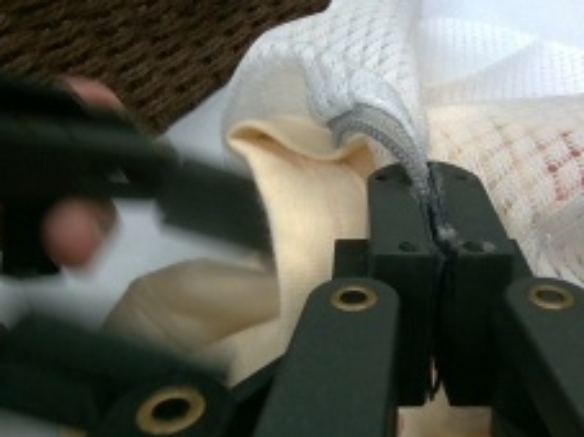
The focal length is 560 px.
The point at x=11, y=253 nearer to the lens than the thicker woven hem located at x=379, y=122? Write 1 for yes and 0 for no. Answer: 0
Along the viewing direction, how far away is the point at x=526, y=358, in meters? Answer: about 0.063 meters
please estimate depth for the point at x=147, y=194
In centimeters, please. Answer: about 16.8 centimeters
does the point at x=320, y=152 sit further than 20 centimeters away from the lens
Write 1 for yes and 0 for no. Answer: 0
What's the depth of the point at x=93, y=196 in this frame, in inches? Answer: about 6.4 inches
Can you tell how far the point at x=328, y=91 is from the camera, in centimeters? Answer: about 14.2 centimeters
